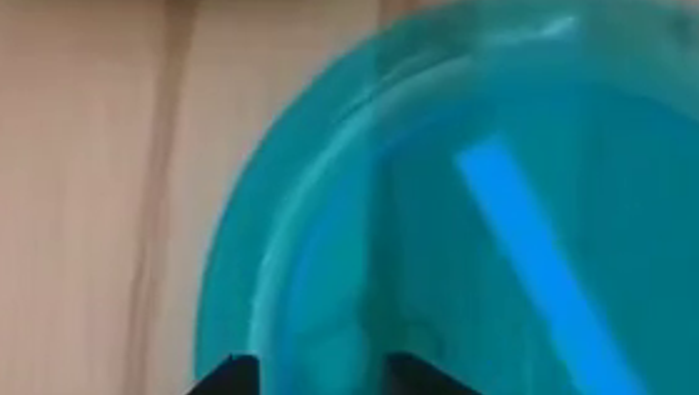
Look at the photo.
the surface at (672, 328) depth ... 164 millimetres.
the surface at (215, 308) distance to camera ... 148 millimetres.
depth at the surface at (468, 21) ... 170 millimetres.
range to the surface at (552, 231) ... 166 millimetres.
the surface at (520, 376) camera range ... 155 millimetres.
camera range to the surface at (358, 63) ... 165 millimetres.
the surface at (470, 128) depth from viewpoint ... 169 millimetres.
